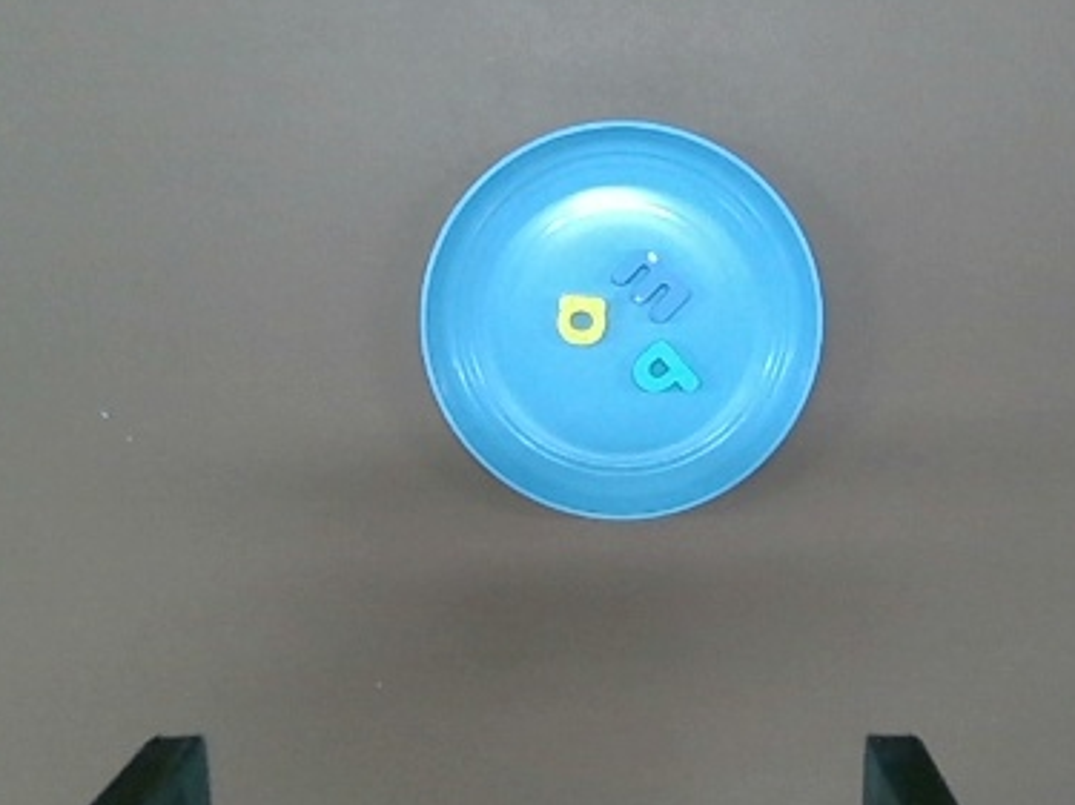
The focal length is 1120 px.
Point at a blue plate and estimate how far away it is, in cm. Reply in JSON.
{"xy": [623, 307], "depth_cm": 56.0}
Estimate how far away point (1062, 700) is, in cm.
59.4
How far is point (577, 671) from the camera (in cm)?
59.1
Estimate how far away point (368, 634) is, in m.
0.588
